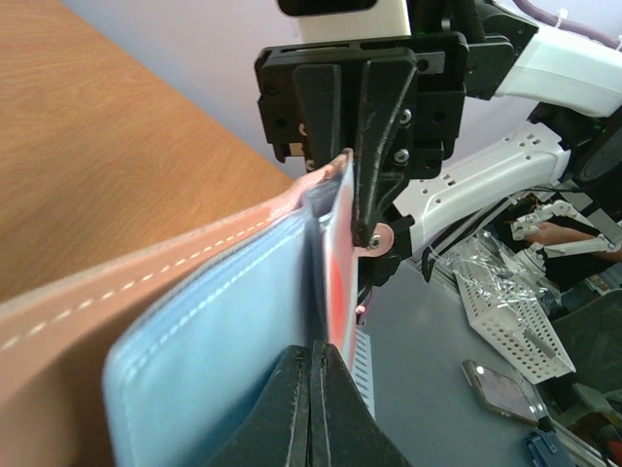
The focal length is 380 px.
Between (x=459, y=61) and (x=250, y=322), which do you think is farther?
(x=459, y=61)

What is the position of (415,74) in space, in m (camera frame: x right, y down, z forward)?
(0.044, -0.064, 0.156)

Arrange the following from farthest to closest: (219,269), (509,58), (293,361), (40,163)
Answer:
(40,163) → (509,58) → (293,361) → (219,269)

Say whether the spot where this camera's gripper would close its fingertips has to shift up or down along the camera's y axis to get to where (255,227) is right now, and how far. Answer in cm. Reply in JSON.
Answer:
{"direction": "up", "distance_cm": 3.4}

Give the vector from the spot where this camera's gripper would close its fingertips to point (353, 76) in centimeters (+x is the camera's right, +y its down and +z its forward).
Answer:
(1.9, -10.1, 7.1)

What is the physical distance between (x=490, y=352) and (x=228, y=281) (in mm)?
783

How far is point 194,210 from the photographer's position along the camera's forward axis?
45.4 cm

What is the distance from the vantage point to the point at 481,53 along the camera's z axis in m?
0.240

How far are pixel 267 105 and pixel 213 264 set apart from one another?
144mm

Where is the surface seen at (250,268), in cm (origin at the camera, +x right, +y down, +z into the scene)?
(-1.0, 0.7, 6.9)

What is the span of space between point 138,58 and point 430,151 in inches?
24.74

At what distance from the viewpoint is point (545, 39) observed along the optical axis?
0.897 ft

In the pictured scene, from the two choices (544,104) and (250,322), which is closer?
(250,322)

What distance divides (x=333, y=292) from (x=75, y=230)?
30.7cm

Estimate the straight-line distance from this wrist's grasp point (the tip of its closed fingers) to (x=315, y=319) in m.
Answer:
0.012

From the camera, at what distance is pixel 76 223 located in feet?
1.091

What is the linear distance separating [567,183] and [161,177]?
683mm

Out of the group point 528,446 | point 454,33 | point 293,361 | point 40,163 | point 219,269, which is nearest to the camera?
point 219,269

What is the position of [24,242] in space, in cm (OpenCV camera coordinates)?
(-21.8, 0.9, 29.1)

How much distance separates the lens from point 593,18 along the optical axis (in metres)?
0.582

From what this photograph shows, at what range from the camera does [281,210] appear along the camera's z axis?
84 mm

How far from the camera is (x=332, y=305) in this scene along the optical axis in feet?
0.339

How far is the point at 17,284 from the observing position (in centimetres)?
26.6

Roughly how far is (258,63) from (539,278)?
1.313 meters

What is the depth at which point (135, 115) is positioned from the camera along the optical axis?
51.2cm

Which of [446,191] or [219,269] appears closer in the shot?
[219,269]

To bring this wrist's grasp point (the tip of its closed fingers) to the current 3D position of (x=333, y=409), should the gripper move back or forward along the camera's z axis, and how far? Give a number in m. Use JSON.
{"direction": "back", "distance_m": 0.032}
